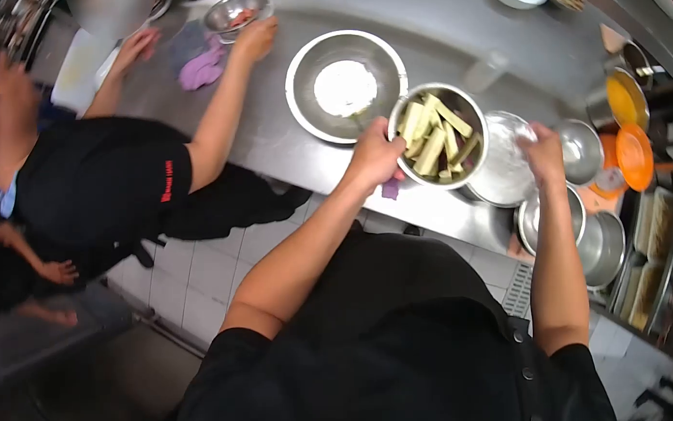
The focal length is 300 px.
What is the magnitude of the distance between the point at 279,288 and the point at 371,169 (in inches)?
7.85

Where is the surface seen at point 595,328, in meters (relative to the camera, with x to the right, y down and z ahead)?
(2.041, 0.952, 1.538)

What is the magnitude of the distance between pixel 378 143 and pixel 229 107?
30.8 centimetres

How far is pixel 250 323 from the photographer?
1.113 feet

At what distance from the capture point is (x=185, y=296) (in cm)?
176.1

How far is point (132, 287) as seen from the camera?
180.5 centimetres

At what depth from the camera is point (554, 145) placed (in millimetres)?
387

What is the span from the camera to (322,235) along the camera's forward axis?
39.4cm

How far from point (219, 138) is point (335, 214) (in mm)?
276

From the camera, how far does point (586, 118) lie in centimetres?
58.3

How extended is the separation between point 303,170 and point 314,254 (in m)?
0.337

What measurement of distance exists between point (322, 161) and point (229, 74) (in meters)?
0.290

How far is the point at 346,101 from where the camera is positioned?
63.0 cm

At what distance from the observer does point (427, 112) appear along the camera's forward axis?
448 mm

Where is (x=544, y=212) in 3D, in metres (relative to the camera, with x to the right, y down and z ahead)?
(0.335, 0.004, 0.396)

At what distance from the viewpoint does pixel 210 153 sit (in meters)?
0.489

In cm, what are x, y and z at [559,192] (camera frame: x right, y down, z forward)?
(35.0, -2.9, 37.0)

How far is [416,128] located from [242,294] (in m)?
0.372
